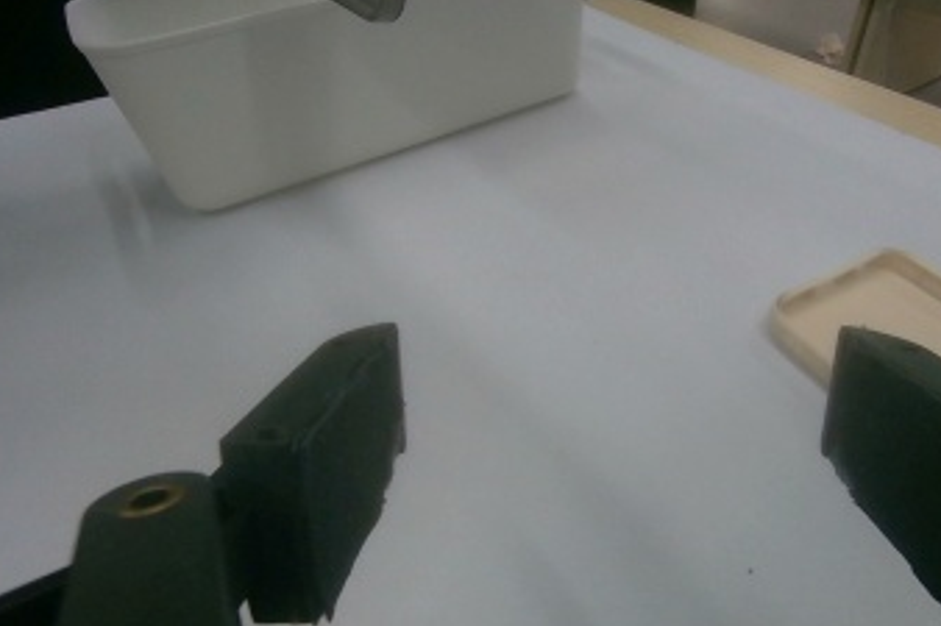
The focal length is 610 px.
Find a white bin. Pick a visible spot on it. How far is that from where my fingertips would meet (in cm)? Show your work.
Where the fingertips would meet: at (606, 355), depth: about 11.2 cm
White bin: at (271, 90), depth: about 30.7 cm
Forward = object depth - fingertip depth = 30.7 - 11.2 = 19.5 cm
Right of the fingertips: about -15.5 cm
Down from the fingertips: about -12.4 cm
Total distance = sqrt(forward^2 + right^2 + down^2) = sqrt(19.5^2 + (-15.5)^2 + (-12.4)^2) = 27.8 cm
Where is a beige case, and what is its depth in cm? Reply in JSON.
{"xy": [886, 296], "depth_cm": 26.6}
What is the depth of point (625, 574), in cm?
18.6
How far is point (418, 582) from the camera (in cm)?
18.7
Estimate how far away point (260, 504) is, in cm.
6.4
